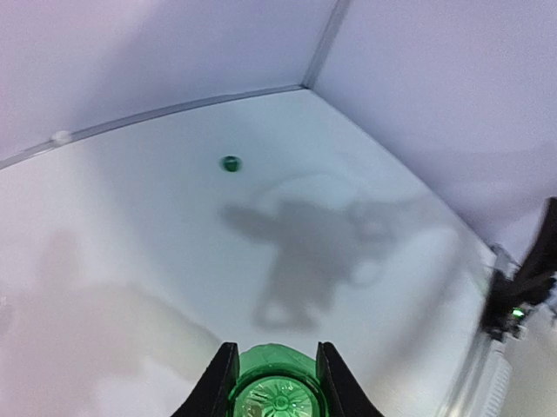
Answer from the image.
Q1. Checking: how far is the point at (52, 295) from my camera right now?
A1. around 26.5 cm

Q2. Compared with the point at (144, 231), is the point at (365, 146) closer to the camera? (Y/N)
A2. N

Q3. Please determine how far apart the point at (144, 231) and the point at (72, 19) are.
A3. around 34.1 cm

